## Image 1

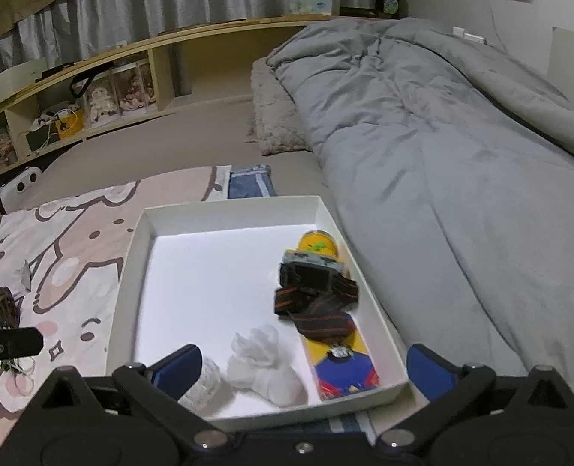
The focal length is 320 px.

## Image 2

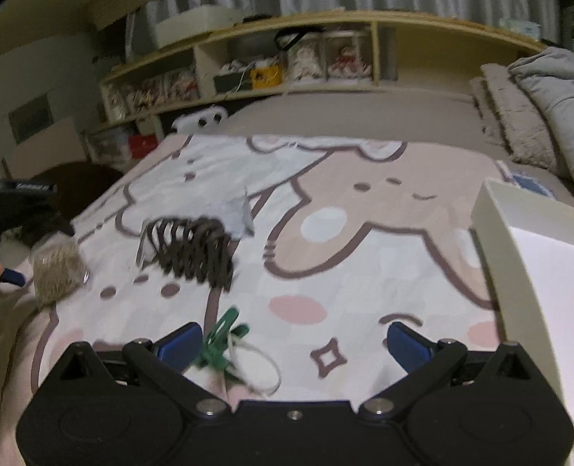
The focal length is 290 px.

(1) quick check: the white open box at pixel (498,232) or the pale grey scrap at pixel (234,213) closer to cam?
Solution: white open box
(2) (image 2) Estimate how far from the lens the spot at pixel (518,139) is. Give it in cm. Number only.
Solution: 46.2
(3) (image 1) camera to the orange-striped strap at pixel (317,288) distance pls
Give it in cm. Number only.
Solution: 35.2
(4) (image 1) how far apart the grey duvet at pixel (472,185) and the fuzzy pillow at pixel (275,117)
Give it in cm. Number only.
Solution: 55.9
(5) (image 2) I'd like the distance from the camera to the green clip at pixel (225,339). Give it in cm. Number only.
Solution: 20.0
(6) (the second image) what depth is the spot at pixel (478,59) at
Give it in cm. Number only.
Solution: 82.6
